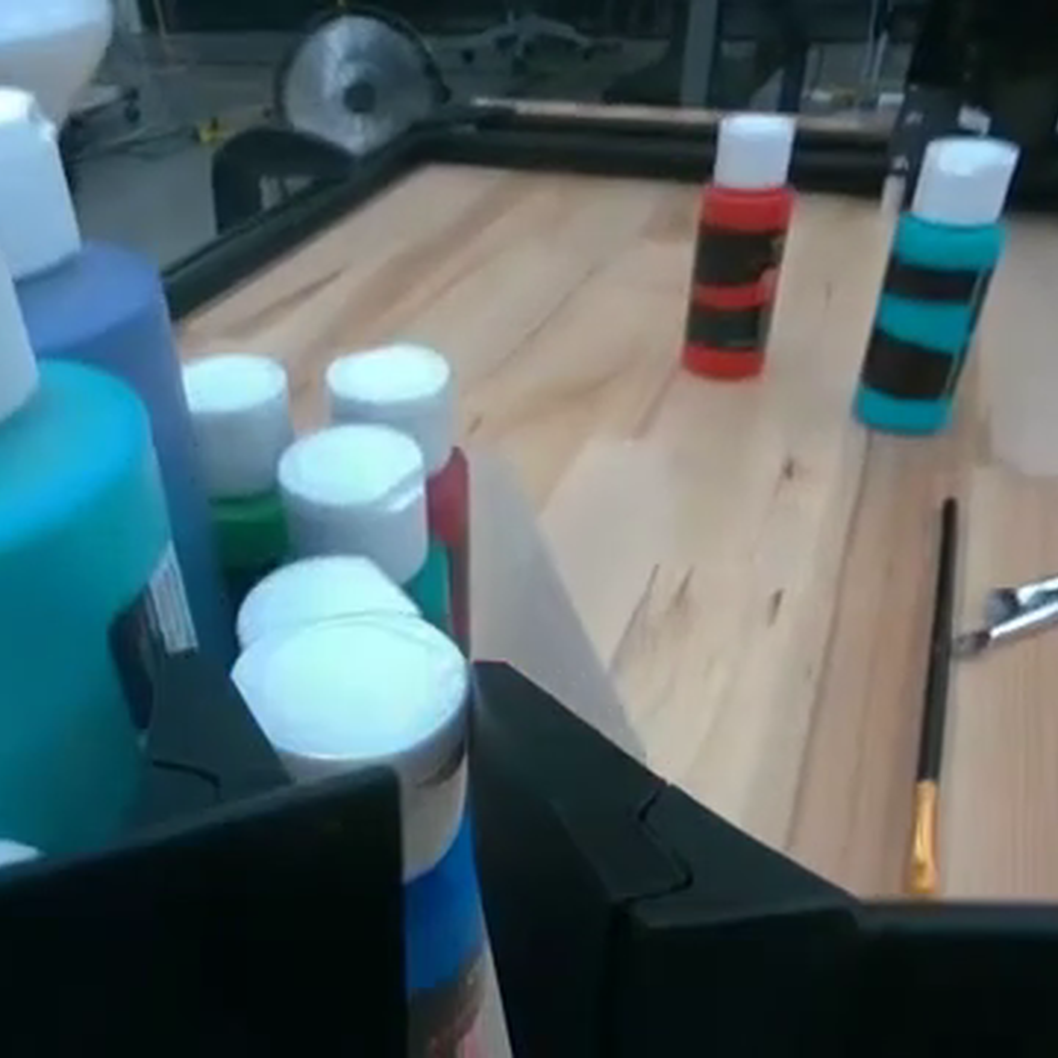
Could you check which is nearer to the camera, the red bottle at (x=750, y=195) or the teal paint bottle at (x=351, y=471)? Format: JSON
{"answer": "teal paint bottle"}
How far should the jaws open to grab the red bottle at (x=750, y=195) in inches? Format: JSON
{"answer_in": 1.3}
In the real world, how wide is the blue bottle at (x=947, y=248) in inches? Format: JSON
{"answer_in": 1.3}
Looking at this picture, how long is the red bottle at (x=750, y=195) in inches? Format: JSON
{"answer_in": 3.9}
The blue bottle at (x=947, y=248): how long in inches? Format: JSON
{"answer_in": 4.0}
